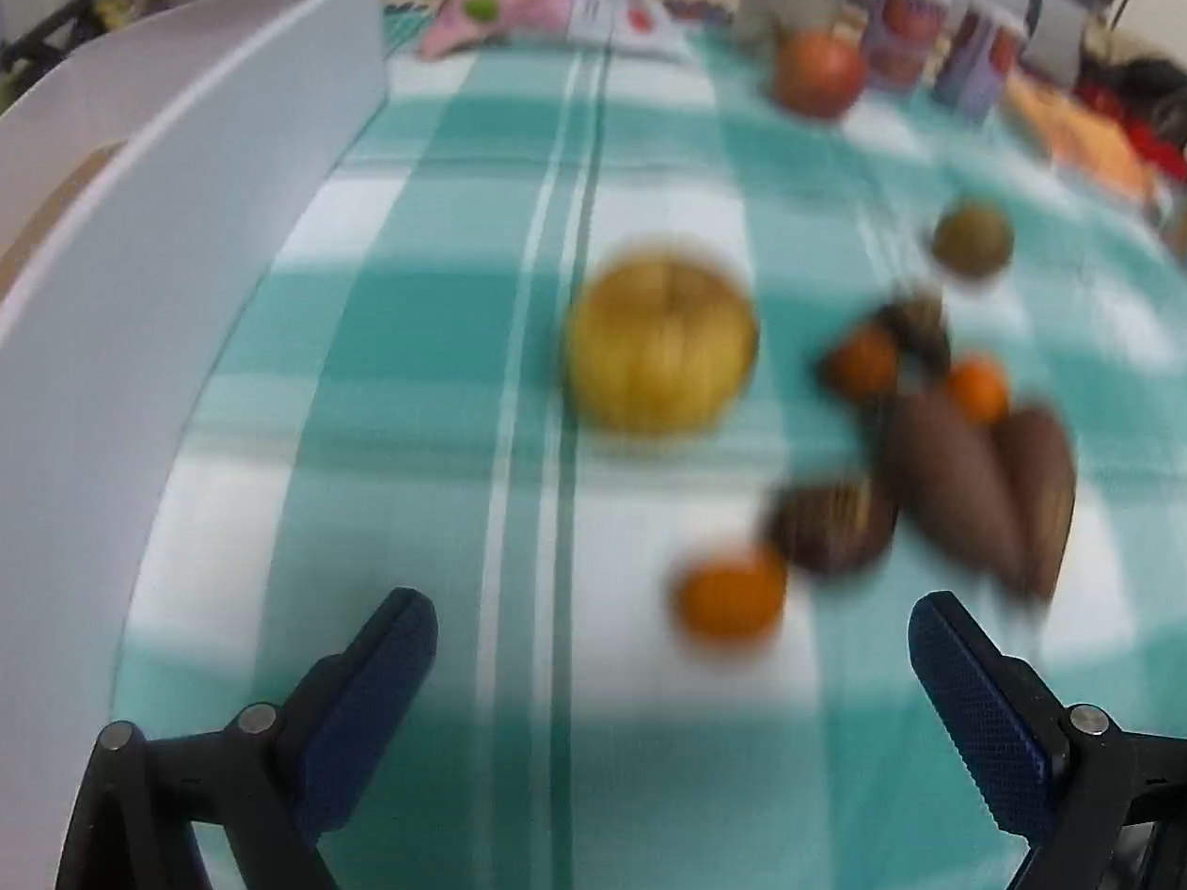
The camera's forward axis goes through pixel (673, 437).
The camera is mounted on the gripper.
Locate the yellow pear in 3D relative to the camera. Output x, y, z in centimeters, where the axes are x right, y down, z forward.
(-0.2, -2.4, 16.4)

